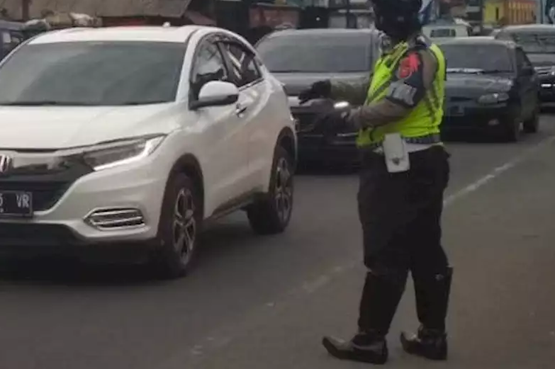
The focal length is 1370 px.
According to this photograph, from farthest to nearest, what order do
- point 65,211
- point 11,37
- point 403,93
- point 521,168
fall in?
1. point 11,37
2. point 521,168
3. point 65,211
4. point 403,93

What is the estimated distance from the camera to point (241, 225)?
1153cm

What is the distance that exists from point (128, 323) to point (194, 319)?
14.7 inches

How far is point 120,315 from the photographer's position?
7723 millimetres

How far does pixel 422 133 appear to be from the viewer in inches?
254

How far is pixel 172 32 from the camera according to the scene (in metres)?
10.1

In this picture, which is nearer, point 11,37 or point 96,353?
point 96,353

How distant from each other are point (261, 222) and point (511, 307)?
317cm

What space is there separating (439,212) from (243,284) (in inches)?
94.9

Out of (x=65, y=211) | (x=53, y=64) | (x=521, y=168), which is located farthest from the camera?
(x=521, y=168)

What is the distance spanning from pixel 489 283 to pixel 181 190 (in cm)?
209

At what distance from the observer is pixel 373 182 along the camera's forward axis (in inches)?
253

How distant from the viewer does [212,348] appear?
274 inches

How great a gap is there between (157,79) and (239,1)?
126 feet

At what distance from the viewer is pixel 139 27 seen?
10367 mm

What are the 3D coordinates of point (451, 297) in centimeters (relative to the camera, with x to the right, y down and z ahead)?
(106, 70, 840)

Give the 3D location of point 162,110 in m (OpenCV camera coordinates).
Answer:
(-0.75, -0.48, 8.98)

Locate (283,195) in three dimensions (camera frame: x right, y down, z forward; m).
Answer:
(0.05, 0.09, 11.04)

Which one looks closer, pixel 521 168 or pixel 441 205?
pixel 441 205

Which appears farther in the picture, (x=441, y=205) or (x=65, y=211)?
(x=65, y=211)

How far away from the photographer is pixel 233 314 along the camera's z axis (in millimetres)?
7824

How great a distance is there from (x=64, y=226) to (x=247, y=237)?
2.78 metres

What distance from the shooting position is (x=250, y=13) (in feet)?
163
